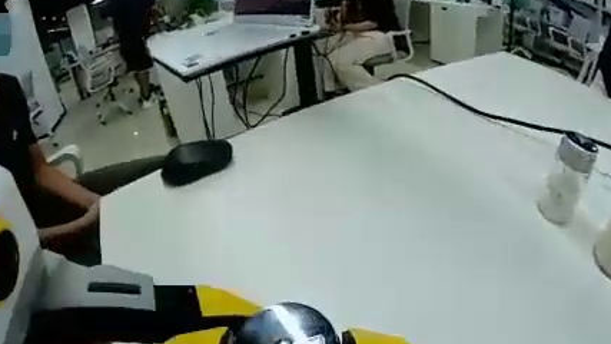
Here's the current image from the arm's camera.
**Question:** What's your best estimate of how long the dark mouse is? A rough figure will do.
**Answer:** The real-world length of the dark mouse comes to approximately 99 mm.

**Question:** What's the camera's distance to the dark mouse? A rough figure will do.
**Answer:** The dark mouse appears at a camera distance of 369 mm.

